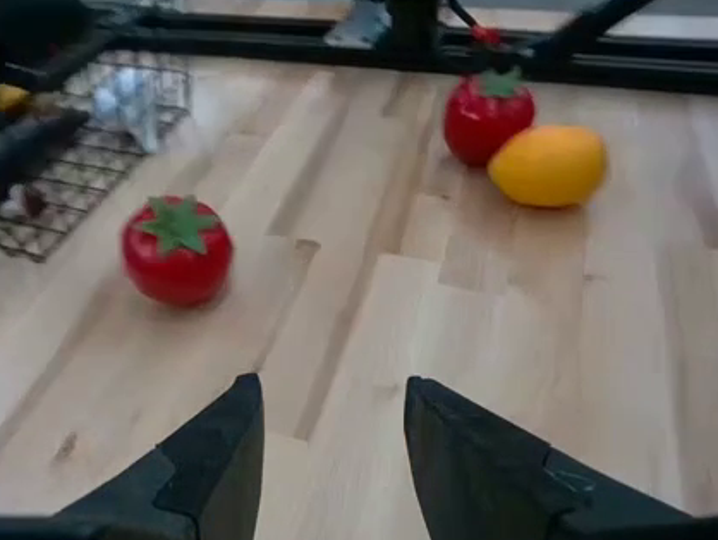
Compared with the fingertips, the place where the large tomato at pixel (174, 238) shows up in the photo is higher.
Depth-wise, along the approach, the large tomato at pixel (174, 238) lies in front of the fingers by 226 mm.
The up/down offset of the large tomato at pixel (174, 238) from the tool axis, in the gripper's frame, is 21 mm down.
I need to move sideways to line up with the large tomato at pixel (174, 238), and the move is 76 mm left.
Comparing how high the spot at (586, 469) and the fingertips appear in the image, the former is lower.
